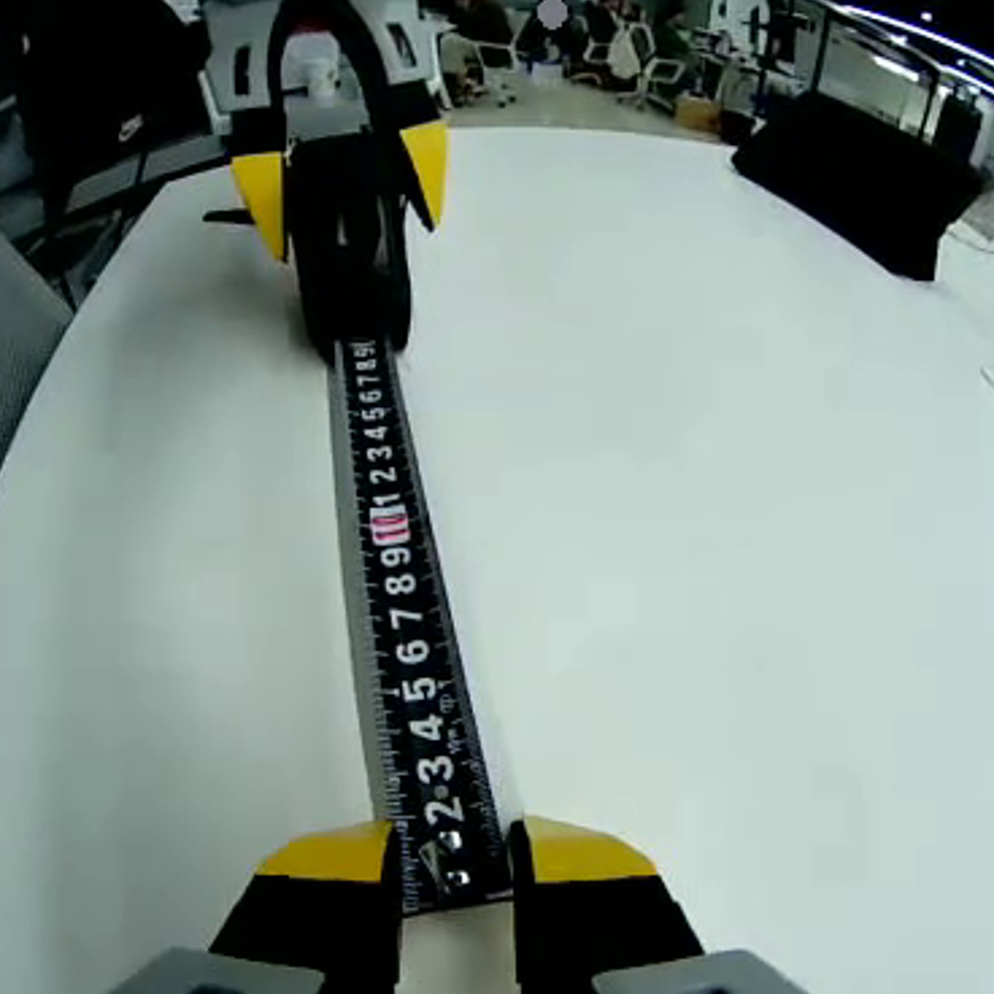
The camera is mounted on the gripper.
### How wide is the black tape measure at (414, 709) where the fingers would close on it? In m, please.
0.025m

